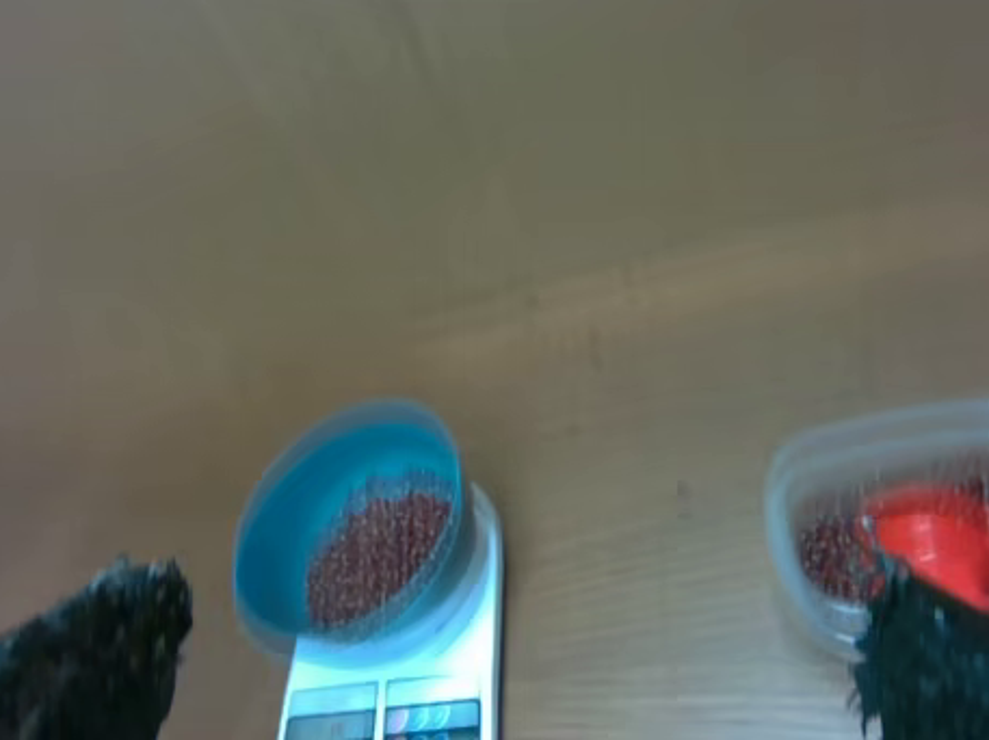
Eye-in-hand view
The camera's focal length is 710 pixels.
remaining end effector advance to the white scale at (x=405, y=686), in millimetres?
247
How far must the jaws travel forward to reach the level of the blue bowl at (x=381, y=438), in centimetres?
37.5
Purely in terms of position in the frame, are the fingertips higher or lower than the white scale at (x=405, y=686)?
Higher.
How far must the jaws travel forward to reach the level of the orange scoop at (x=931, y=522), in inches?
9.0
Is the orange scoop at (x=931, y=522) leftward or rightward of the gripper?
right
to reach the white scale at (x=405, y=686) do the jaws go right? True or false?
False.
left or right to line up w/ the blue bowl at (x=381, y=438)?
left
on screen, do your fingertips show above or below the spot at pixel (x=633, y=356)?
Below.
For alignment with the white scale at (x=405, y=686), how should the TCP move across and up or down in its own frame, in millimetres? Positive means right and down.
[-84, 315]
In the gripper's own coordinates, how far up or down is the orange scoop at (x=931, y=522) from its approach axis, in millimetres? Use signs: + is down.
167
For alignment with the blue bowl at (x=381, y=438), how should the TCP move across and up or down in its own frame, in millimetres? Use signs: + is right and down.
[-115, 207]
